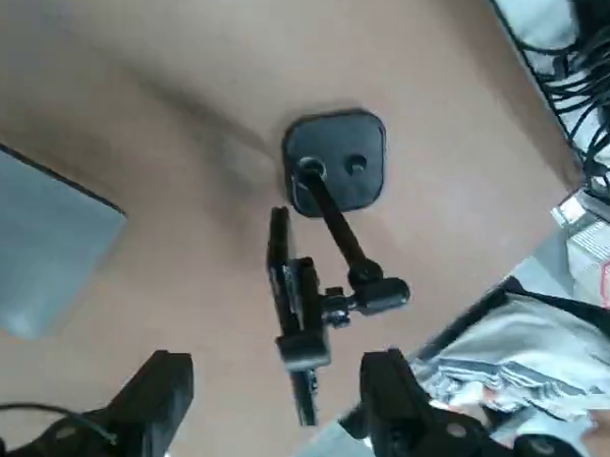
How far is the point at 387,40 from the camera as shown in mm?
423

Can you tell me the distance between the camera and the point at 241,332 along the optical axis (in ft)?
1.907

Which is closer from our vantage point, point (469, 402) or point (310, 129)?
point (310, 129)

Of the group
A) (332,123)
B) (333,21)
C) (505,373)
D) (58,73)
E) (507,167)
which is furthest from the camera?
(505,373)

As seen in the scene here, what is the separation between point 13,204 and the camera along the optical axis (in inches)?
15.67

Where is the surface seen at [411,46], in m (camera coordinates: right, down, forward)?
(0.118, -0.201, 0.434)

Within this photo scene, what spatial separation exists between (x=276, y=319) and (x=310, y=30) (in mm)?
387

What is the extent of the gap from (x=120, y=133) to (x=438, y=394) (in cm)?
88.2

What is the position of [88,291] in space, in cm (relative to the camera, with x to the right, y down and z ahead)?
(-26.8, 7.8, 48.2)

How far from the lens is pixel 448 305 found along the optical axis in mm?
672

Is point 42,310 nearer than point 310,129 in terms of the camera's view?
No

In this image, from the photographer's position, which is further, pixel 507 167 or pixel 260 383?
pixel 260 383

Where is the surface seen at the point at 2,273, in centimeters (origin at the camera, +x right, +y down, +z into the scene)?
(-33.6, 5.0, 43.3)

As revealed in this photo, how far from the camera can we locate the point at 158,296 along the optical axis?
1.681ft

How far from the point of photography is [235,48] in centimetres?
38.9

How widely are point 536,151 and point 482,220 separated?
0.120 meters

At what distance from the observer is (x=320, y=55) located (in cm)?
41.4

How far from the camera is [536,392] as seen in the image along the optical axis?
0.791 m

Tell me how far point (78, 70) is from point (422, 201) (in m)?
0.427

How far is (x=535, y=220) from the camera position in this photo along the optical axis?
62.2cm

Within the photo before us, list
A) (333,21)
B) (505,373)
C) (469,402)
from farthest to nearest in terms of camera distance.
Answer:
1. (469,402)
2. (505,373)
3. (333,21)

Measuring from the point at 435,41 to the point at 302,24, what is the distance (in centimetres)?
15.3

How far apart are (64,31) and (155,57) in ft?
0.249
